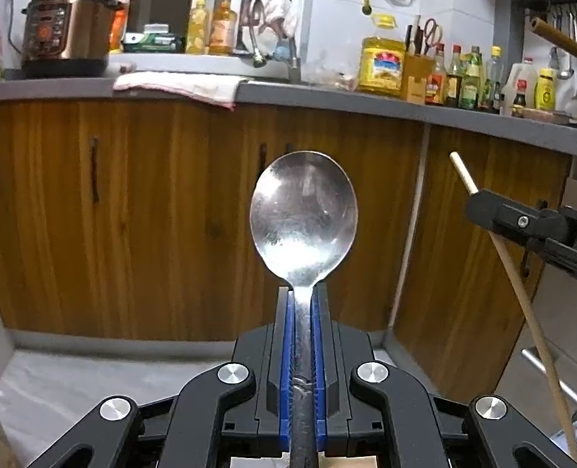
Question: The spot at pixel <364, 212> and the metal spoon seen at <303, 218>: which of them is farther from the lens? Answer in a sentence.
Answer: Measured from the camera, the farther of the spot at pixel <364, 212> and the metal spoon seen at <303, 218> is the spot at pixel <364, 212>.

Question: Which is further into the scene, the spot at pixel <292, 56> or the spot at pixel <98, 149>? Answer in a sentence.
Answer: Depth comparison of the spot at pixel <292, 56> and the spot at pixel <98, 149>: the farther is the spot at pixel <292, 56>.

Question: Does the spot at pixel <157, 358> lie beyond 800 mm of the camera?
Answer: Yes.

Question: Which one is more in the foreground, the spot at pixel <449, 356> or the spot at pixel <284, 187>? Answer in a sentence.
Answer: Of the spot at pixel <449, 356> and the spot at pixel <284, 187>, nearest the camera position is the spot at pixel <284, 187>.

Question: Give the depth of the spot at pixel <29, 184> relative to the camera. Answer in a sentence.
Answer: From the viewpoint of this photo, the spot at pixel <29, 184> is 773 mm away.

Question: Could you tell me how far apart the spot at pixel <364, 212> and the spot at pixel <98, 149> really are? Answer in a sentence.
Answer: The distance of the spot at pixel <364, 212> from the spot at pixel <98, 149> is about 683 mm.

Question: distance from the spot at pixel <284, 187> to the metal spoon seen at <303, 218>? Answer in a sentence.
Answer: The 3D distance between the spot at pixel <284, 187> and the metal spoon seen at <303, 218> comes to 14 mm.

